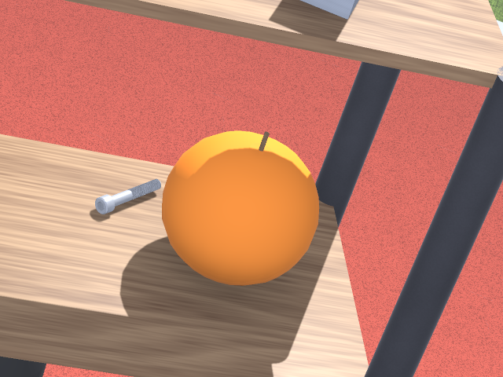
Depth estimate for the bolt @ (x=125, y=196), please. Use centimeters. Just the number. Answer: 88.7
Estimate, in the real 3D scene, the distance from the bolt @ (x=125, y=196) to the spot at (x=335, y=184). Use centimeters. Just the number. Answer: 12.5
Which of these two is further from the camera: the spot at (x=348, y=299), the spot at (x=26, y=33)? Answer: spot at (x=26, y=33)
